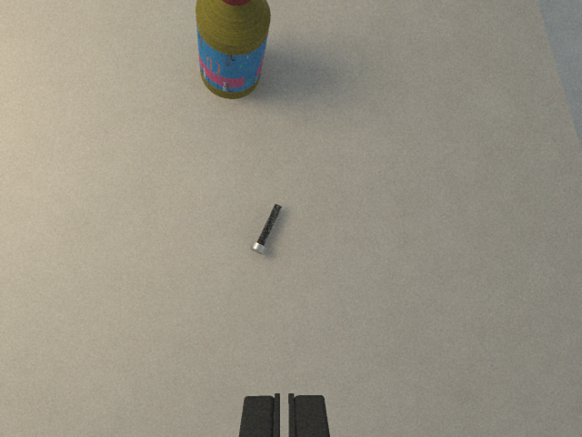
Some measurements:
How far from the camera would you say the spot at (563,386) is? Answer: 43.1 centimetres
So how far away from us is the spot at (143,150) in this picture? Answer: 40.6 centimetres
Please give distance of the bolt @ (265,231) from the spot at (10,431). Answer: 26.5 centimetres
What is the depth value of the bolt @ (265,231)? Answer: 39.9 centimetres
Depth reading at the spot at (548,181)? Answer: 47.5 centimetres
